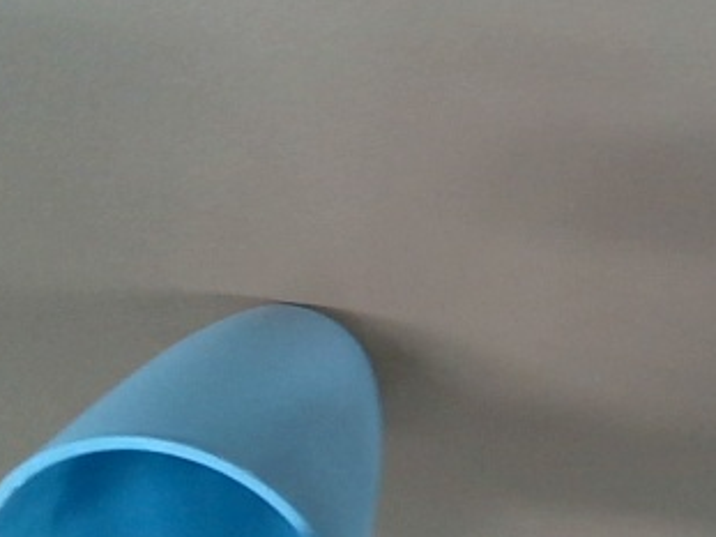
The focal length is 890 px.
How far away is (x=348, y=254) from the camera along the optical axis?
0.866 feet

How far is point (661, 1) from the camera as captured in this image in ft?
0.737

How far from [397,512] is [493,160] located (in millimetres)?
120

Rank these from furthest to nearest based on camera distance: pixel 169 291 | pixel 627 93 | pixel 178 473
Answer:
pixel 169 291
pixel 178 473
pixel 627 93

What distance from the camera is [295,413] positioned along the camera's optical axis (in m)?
0.203

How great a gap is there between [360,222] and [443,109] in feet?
0.133

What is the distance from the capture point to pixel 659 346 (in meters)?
0.255

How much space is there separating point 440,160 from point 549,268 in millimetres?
44

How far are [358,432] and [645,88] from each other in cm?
11.8

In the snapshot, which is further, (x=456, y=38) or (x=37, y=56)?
(x=37, y=56)

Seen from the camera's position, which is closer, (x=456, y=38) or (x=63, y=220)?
(x=456, y=38)

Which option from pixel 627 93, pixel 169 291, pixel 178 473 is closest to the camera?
pixel 627 93

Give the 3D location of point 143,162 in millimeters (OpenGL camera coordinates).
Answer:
(-60, 30, -266)

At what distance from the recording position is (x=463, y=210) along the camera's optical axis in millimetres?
253

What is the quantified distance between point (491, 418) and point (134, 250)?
0.389 feet

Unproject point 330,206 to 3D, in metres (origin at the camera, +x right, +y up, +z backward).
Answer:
(-0.007, 0.018, -0.260)

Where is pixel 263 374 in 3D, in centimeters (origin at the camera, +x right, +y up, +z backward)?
(-2.1, -2.5, -21.4)

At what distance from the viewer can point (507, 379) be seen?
267 mm

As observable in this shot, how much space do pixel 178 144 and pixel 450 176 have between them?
7.8 centimetres

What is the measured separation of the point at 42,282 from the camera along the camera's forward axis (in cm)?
28.5

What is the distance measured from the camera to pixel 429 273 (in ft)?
0.855

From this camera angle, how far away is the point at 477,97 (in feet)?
0.794
